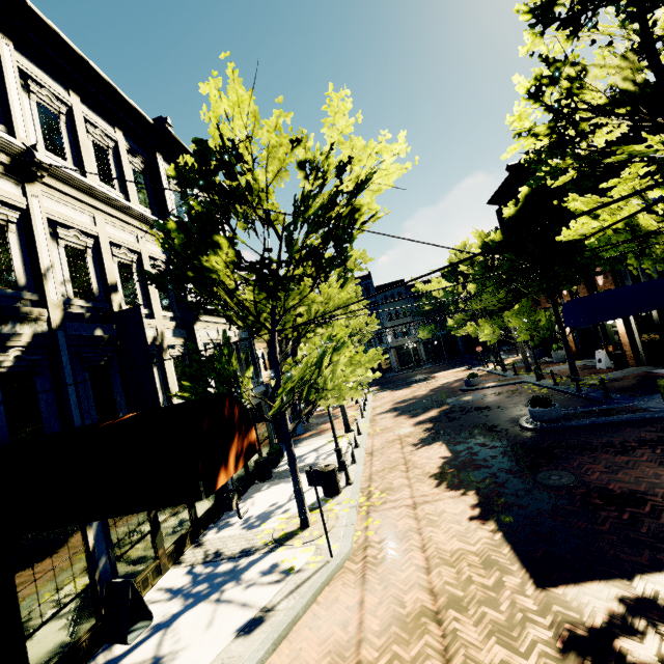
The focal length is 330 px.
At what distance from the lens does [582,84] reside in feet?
29.4

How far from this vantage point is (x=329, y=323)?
656 inches

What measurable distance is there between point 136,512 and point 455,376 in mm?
28749

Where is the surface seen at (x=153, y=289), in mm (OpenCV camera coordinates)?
(-5719, -1343, 10609)

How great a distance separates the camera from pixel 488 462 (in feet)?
35.0

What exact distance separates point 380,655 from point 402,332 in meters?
33.2

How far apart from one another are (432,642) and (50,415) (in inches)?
314

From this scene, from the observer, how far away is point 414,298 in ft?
151

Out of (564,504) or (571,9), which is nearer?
(564,504)

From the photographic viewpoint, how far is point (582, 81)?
29.1 feet

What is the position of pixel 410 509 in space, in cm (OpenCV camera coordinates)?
(211, 478, 892)

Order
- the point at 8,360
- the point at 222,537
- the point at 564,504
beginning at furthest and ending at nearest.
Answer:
the point at 222,537 → the point at 564,504 → the point at 8,360

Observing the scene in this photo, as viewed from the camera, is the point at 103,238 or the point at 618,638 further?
the point at 103,238

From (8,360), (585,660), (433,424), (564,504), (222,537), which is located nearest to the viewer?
(585,660)

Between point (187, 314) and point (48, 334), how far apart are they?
17.0 ft

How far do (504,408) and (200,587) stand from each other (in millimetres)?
14439

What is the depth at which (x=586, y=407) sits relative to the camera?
514 inches

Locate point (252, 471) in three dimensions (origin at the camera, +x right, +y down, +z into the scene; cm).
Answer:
(-333, 585, 1393)

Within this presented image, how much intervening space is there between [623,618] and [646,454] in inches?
235

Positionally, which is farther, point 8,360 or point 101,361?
point 101,361

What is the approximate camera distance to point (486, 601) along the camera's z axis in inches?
216

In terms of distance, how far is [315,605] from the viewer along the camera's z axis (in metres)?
6.31

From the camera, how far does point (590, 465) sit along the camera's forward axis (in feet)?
29.3
